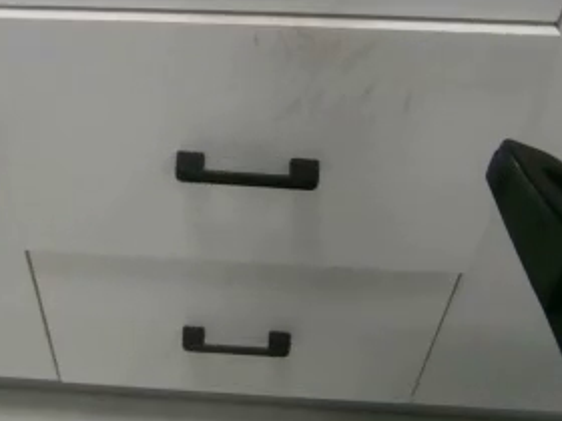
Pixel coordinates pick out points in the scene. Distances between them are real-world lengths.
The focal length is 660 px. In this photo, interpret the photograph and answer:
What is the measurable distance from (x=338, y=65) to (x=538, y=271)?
32.7 centimetres

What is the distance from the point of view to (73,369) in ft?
2.118

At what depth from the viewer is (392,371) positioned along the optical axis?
669mm

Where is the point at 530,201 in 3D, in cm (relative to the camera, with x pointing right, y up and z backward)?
(4.4, 0.2, -12.3)

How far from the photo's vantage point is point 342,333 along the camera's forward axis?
0.623 meters

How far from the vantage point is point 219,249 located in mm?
535

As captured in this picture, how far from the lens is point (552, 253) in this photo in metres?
0.115

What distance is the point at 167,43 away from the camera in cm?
41.2

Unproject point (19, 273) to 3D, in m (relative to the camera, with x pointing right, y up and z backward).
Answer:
(-0.229, -0.056, -0.548)

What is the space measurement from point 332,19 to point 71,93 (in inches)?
7.05

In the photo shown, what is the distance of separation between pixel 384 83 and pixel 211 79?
0.113 m

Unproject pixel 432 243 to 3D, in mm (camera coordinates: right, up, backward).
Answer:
(118, -27, -541)

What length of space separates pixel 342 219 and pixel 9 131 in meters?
0.259

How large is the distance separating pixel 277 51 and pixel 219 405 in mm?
481

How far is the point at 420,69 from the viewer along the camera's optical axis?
0.435m

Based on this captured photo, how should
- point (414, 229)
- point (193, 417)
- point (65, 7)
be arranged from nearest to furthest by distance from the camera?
1. point (65, 7)
2. point (414, 229)
3. point (193, 417)

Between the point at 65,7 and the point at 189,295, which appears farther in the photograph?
the point at 189,295

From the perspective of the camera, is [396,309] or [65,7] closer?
[65,7]

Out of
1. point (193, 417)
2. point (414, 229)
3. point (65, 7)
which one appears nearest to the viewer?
point (65, 7)

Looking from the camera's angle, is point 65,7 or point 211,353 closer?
point 65,7

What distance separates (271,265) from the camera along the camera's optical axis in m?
0.557

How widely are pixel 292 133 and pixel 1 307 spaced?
1.060 ft

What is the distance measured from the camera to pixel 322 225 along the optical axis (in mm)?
521
